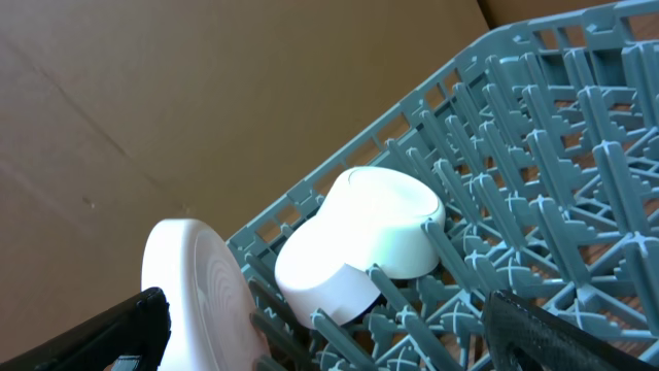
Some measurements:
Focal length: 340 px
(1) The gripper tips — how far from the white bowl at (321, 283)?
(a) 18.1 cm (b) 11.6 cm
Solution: (a)
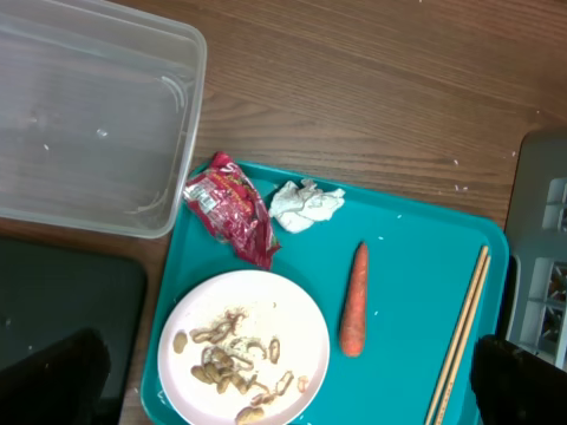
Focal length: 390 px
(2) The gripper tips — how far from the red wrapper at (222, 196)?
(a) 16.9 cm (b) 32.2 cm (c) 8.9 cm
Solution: (b)
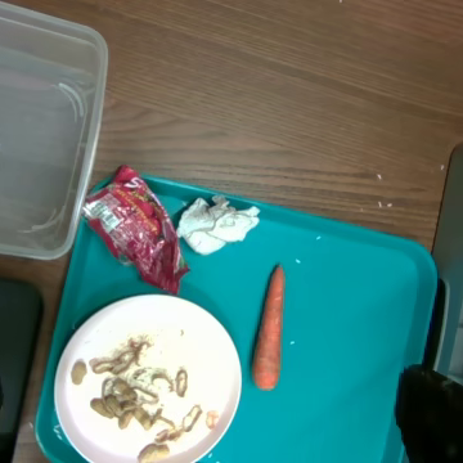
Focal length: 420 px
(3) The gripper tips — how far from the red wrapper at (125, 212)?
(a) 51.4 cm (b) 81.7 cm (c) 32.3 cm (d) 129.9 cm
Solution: (c)
